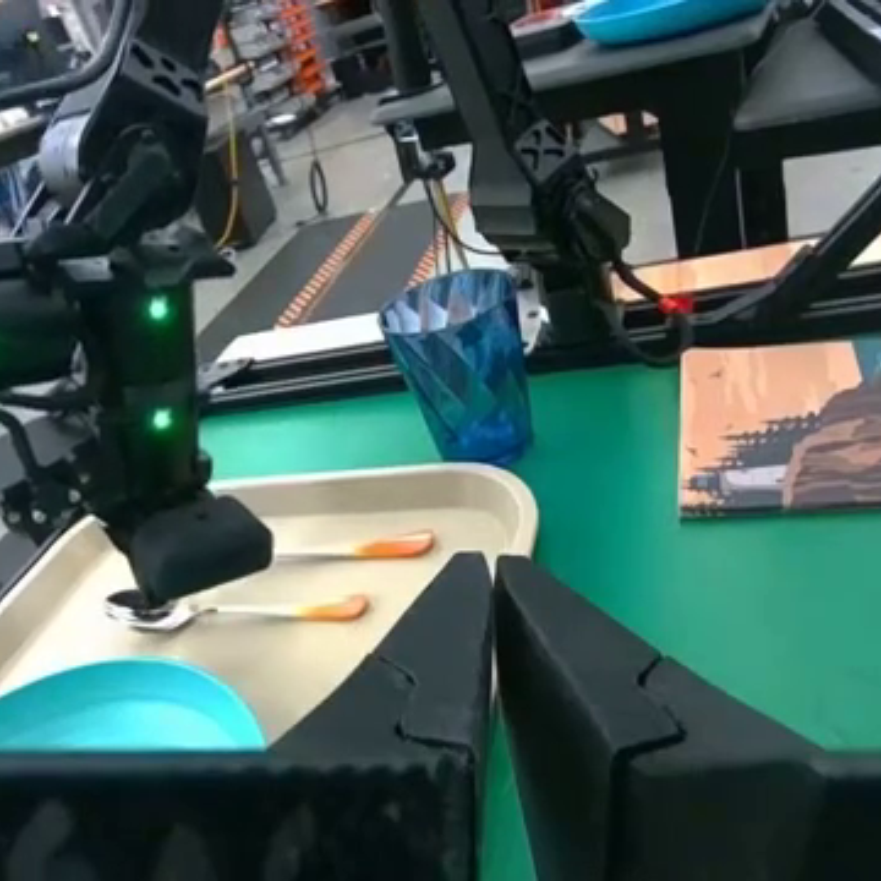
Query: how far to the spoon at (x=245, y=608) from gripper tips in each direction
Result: Left 11.7 cm, down 19.9 cm and forward 32.0 cm
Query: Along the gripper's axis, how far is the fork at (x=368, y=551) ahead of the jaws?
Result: ~33.9 cm
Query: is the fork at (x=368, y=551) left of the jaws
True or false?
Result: True
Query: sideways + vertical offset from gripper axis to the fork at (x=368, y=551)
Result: Left 4.3 cm and down 17.0 cm
